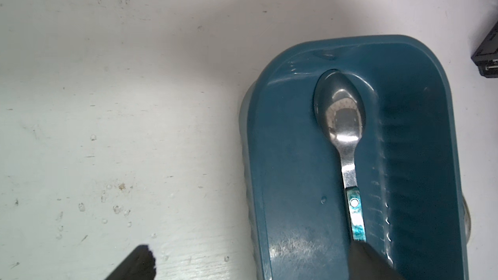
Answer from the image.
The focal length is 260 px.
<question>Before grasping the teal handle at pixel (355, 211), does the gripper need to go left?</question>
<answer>Nope.</answer>
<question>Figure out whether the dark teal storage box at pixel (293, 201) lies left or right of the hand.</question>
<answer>Right.</answer>
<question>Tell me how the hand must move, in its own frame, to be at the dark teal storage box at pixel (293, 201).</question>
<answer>Right: 0.034 meters, down: 0.084 meters, forward: 0.108 meters.</answer>
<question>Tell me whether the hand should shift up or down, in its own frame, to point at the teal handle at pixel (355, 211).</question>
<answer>Down.</answer>
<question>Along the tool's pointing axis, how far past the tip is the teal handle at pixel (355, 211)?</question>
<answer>0.109 meters.</answer>
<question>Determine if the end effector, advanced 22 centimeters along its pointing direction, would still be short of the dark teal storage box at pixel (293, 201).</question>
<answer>Nope.</answer>
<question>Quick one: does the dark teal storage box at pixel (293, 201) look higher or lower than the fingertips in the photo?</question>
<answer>Higher.</answer>
